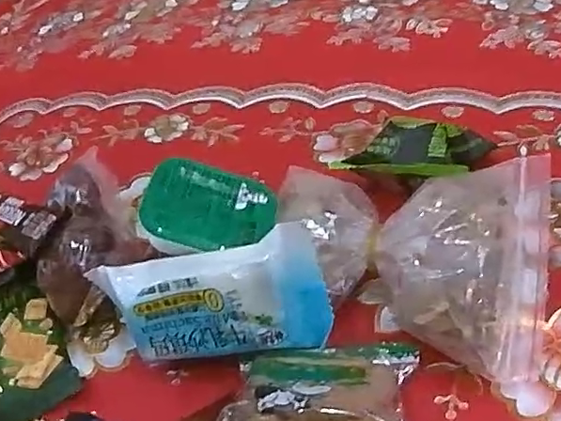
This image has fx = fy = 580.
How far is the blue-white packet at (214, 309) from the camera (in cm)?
20.6
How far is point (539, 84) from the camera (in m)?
0.325
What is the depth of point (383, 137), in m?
0.258
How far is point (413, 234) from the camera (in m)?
0.208
